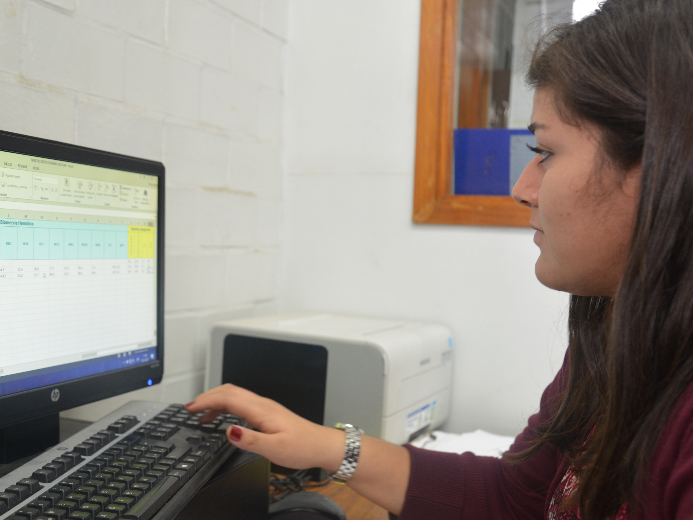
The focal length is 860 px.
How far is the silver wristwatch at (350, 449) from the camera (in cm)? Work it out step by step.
Endpoints: (350, 424), (344, 482)
Real size ≈ 6.6 cm
Size in the image = √((350 − 344)² + (482 − 424)²) = 58 px
Distance from the camera = focal length × real size ÷ size in the image = 860 × 6.6 ÷ 58 = 97.9 cm
